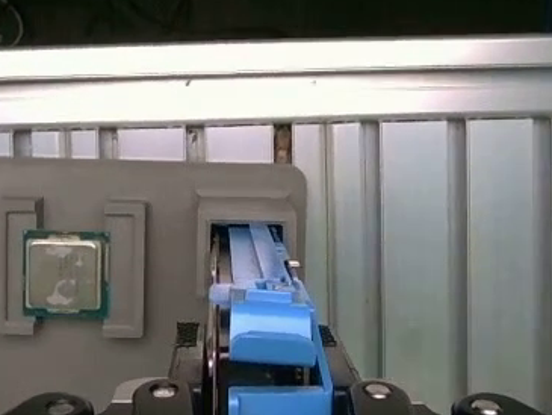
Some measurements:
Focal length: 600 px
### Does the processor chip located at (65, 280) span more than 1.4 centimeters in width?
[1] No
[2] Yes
2

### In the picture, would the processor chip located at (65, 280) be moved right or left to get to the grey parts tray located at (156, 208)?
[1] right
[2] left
1

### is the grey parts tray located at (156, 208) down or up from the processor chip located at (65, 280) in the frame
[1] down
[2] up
2

